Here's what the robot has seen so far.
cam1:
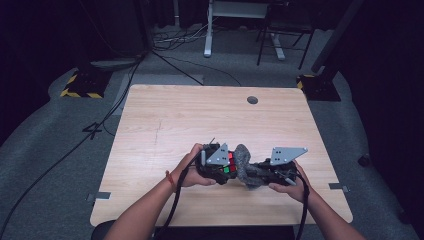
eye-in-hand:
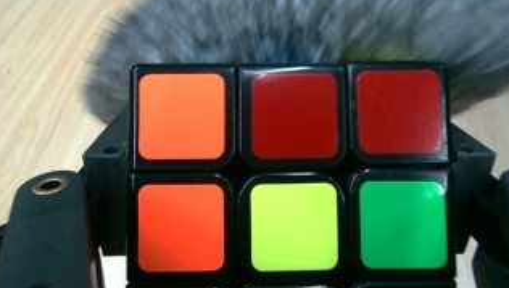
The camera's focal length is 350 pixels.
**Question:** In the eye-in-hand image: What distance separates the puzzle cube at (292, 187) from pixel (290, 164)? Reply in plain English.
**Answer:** The direct distance between the puzzle cube at (292, 187) and pixel (290, 164) works out to 0.5 cm.

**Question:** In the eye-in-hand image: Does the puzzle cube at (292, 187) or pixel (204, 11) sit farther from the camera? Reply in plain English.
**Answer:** Ranking the puzzle cube at (292, 187) and pixel (204, 11) by depth, the farther comes out as pixel (204, 11).

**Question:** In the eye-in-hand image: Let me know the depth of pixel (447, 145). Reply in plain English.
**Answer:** Looking through the camera, pixel (447, 145) is about 7.5 cm away.

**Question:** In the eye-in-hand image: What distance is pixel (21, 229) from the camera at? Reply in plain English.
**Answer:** Pixel (21, 229) sits 6.1 cm from the camera.

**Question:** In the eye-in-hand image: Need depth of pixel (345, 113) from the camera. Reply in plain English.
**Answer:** From the lens, pixel (345, 113) is about 7.5 cm away.

